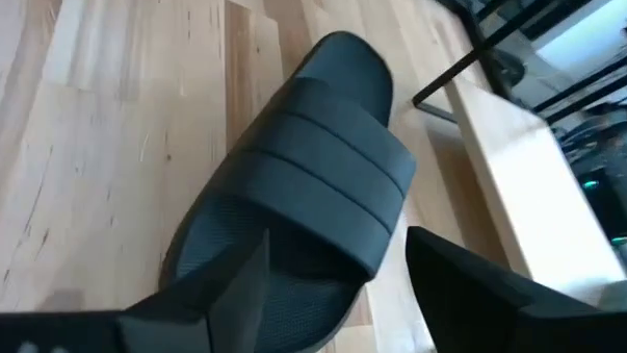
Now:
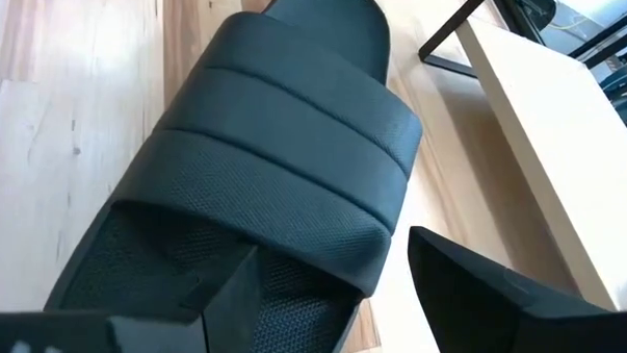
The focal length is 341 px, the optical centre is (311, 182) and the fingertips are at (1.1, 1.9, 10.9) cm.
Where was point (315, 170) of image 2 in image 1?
[348, 186]
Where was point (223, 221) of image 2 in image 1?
[290, 214]
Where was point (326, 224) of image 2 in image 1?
[353, 222]
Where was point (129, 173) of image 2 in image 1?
[218, 176]
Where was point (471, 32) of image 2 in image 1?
[456, 91]
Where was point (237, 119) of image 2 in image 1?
[298, 148]
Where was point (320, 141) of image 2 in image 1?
[352, 167]
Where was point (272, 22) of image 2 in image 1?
[321, 85]
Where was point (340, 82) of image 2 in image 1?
[363, 129]
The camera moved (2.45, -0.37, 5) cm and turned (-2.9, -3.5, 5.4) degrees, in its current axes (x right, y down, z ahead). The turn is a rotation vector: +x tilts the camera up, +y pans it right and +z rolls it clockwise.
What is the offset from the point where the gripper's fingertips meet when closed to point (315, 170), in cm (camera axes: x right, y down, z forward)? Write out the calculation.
In image 1: (348, 186)
Lens distortion: small
With the camera's turn undone = (348, 186) rotated by (2.9, 3.5, -5.4) degrees = (369, 164)
Parallax in x = 369 - 315 = 54 px
Pixels from centre = 369 - 311 = 58 px
Depth = (focal length × move right - pixels from centre × move ahead) / parallax = (341 × 2.45 - 58 × 5) / 54 = (835.45 - 290) / 54 = 545.45 / 54 = 10.1 cm
Right of the camera = (x - centre x) × depth / focal length = (315 - 311) × 10.1 / 341 = 0.1 cm
Down from the camera = (y - centre y) × depth / focal length = (170 - 182) × 10.1 / 341 = -0.4 cm
From the fingertips = (right, down, depth) - fingertips = (0.1, -0.4, 10.1) - (1.1, 1.9, 10.9) = (-1.0, -2.3, -0.8) cm
Between the fingers? no
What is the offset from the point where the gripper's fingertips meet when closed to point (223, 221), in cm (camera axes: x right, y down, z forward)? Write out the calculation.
In image 1: (290, 214)
Lens distortion: small
With the camera's turn undone = (290, 214) rotated by (2.9, 3.5, -5.4) degrees = (313, 197)
Parallax in x = 313 - 223 = 90 px
Pixels from centre = 313 - 311 = 2 px
Depth = (focal length × move right - pixels from centre × move ahead) / parallax = (341 × 2.45 - 2 × 5) / 90 = (835.45 - 10) / 90 = 825.45 / 90 = 9.2 cm
Right of the camera = (x - centre x) × depth / focal length = (223 - 311) × 9.2 / 341 = -2.4 cm
Down from the camera = (y - centre y) × depth / focal length = (221 - 182) × 9.2 / 341 = 1.1 cm
From the fingertips = (right, down, depth) - fingertips = (-2.4, 1.1, 9.2) - (1.1, 1.9, 10.9) = (-3.5, -0.8, -1.7) cm
Between the fingers? maybe
